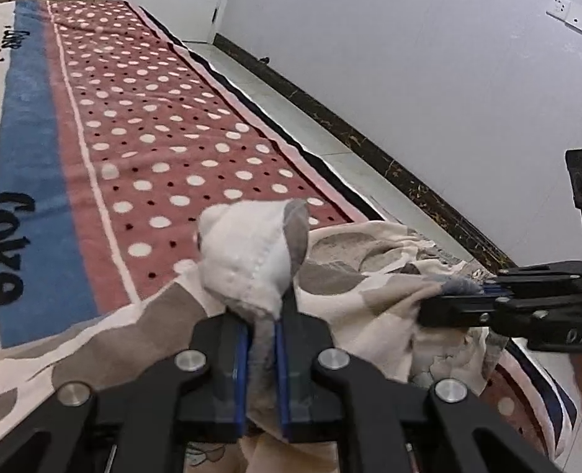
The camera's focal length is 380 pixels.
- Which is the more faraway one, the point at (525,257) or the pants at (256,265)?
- The point at (525,257)
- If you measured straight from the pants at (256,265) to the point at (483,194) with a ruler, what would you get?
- 157.2 centimetres
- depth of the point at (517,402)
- 27.5 centimetres
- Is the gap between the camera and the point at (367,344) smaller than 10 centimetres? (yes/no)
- No
